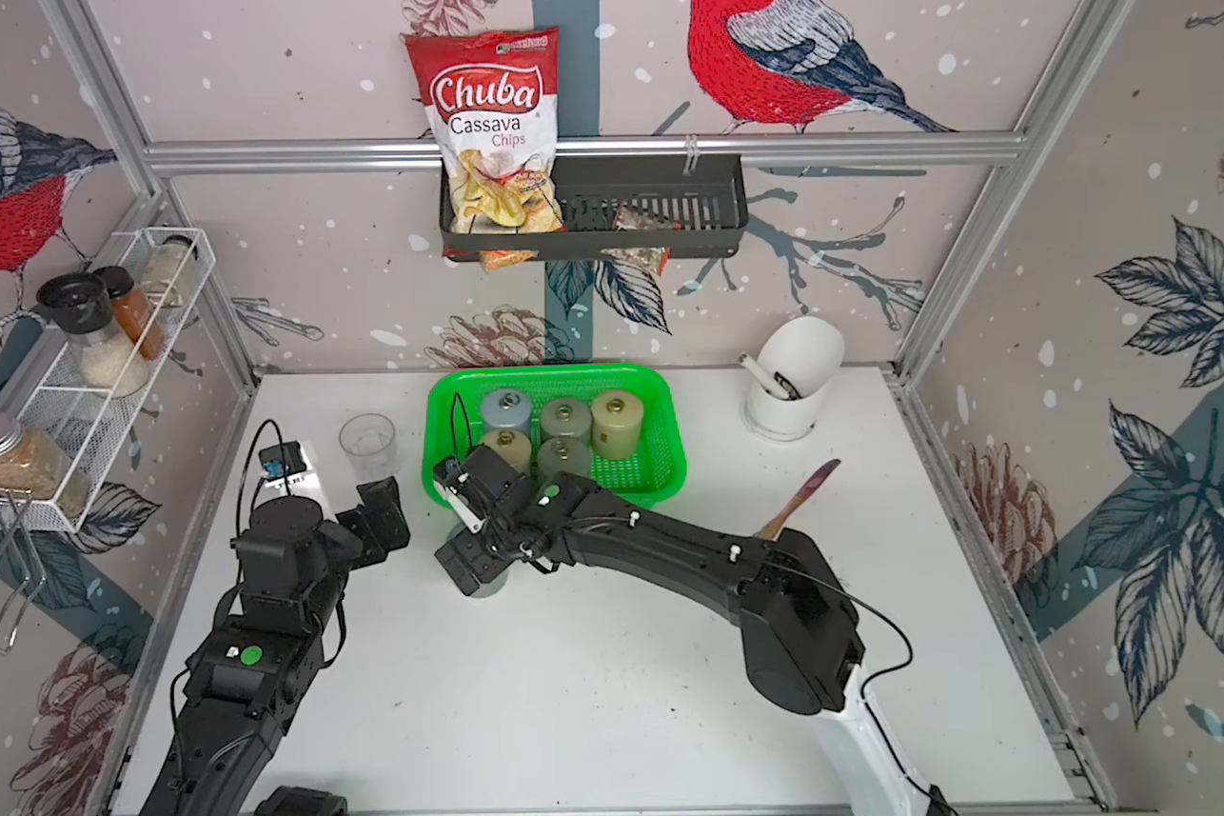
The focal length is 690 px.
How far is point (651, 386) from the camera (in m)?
1.09
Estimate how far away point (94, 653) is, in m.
0.86
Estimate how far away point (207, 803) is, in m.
0.46
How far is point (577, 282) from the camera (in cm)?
115.9
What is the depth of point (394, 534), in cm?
69.2
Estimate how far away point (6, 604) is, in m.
0.65
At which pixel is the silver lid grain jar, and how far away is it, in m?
(28, 464), 0.611 m
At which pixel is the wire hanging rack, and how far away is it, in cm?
(3, 491), 60.8 cm
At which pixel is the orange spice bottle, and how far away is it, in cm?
(130, 308), 76.3 cm
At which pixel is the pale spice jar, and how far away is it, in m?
(165, 263), 0.875 m
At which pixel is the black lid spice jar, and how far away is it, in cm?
(80, 305), 68.7 cm
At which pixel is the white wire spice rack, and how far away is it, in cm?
(42, 464), 62.3 cm
